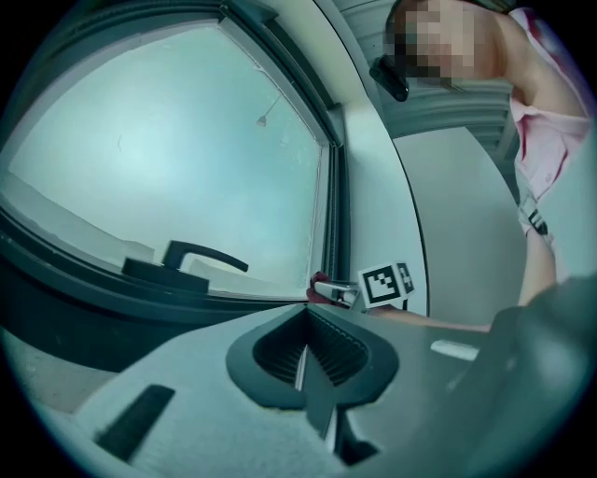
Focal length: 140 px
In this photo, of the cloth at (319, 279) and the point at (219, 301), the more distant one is the cloth at (319, 279).
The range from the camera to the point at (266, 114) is 365 mm.
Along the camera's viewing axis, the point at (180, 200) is 185 mm out.
